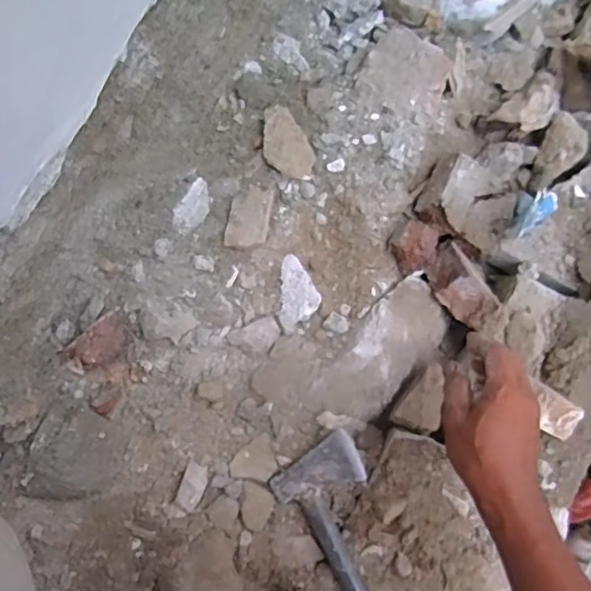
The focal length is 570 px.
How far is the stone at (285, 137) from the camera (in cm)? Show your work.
Edge pixels: (265, 109), (301, 179)
True size ≈ 9.1 cm
Apparent size = √((301 − 265)² + (179 − 109)²) = 79 px
Depth = focal length × true size / apparent size = 570 × 9.1 / 79 = 65.7 cm
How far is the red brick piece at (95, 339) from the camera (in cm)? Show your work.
Edge pixels: (71, 358), (120, 316)
True size ≈ 6.9 cm
Apparent size = √((120 − 71)² + (358 − 316)²) = 65 px
Depth = focal length × true size / apparent size = 570 × 6.9 / 65 = 60.5 cm
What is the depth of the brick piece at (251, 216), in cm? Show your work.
Edge pixels: (253, 184), (239, 249)
True size ≈ 7.4 cm
Apparent size = √((253 − 239)² + (249 − 184)²) = 66 px
Depth = focal length × true size / apparent size = 570 × 7.4 / 66 = 63.9 cm
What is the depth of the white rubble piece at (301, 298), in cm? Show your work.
Edge pixels: (293, 254), (287, 334)
True size ≈ 9.0 cm
Apparent size = √((293 − 287)² + (334 − 254)²) = 80 px
Depth = focal length × true size / apparent size = 570 × 9.0 / 80 = 64.1 cm
